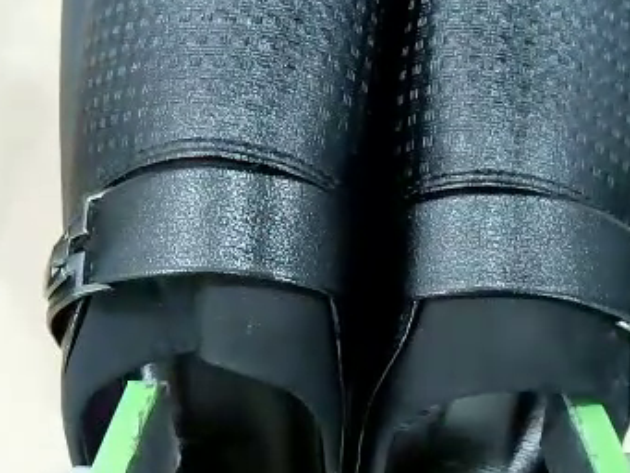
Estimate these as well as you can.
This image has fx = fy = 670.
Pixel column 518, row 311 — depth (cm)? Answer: The depth is 11 cm.
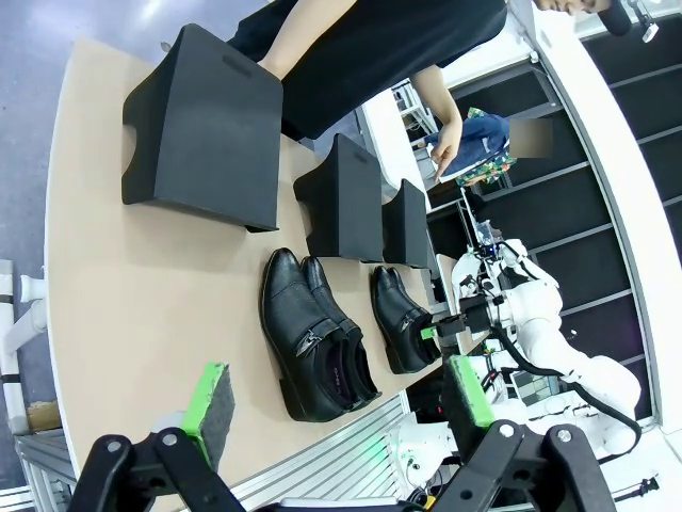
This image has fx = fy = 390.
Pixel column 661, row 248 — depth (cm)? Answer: The depth is 343 cm.
